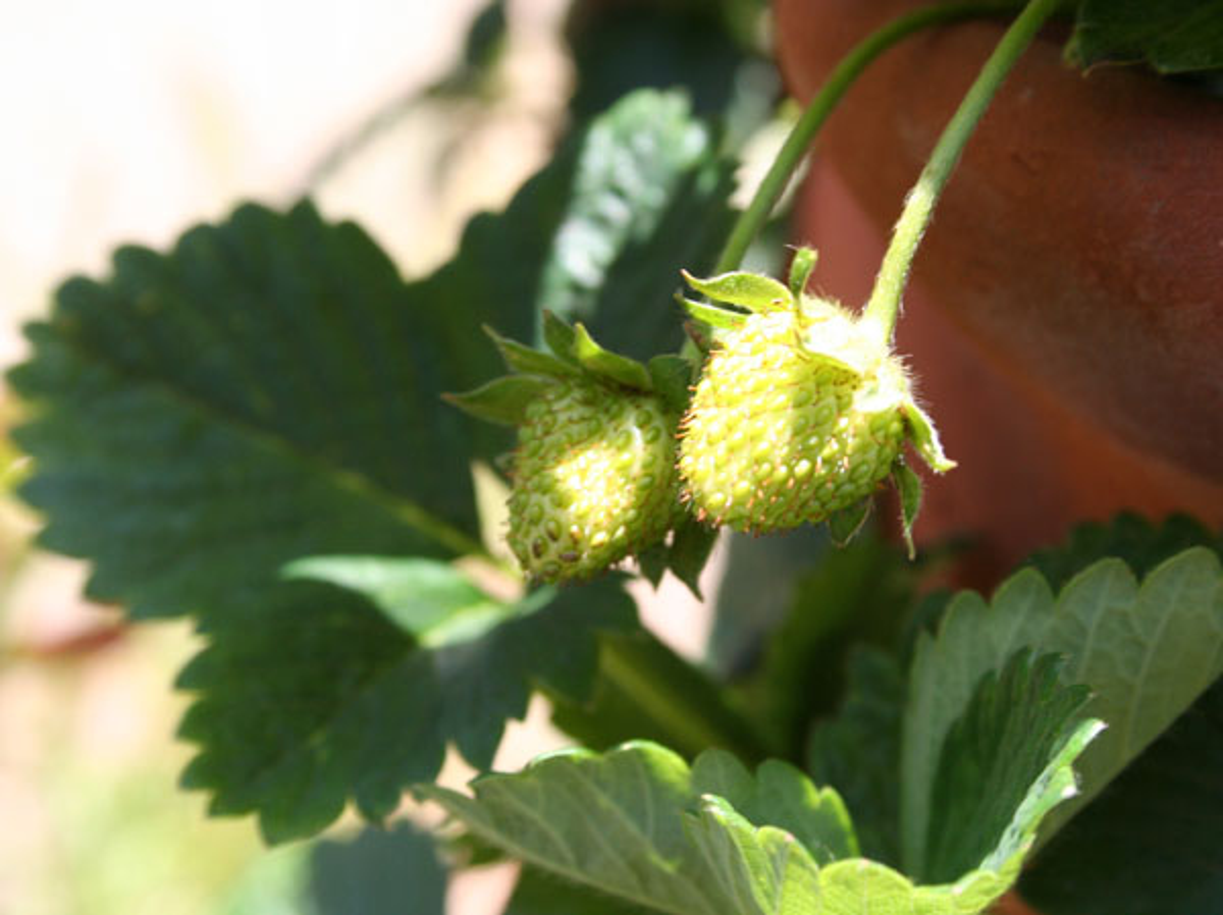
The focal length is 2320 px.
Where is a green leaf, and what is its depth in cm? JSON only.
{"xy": [243, 416], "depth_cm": 25.0}
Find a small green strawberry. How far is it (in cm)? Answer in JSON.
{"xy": [795, 412], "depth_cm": 17.3}
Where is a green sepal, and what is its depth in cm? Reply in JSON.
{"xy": [745, 290], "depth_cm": 17.5}
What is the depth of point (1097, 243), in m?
0.193
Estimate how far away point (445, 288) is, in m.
0.247
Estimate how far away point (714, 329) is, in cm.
18.2
